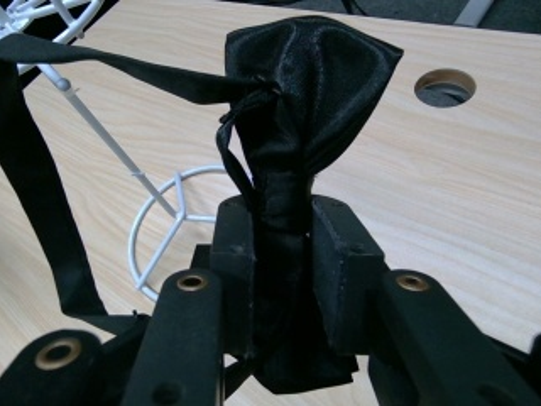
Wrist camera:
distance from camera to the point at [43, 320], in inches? 12.4
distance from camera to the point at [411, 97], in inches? 13.4
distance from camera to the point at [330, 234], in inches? 3.2
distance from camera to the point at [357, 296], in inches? 3.0
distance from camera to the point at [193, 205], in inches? 13.3
